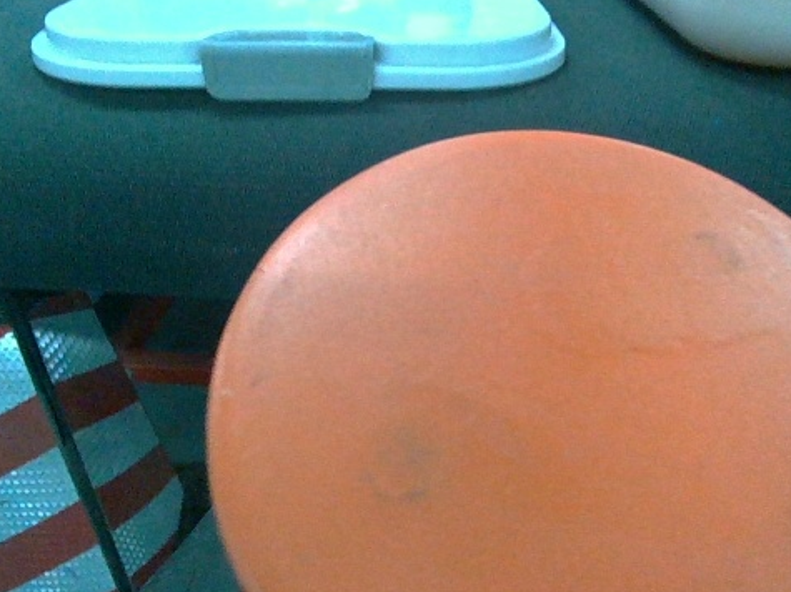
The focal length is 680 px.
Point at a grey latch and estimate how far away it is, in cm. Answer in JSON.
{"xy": [283, 64], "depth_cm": 24.9}
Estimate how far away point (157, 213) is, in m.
0.238
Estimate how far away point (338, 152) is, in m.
0.236
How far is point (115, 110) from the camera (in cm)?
25.3
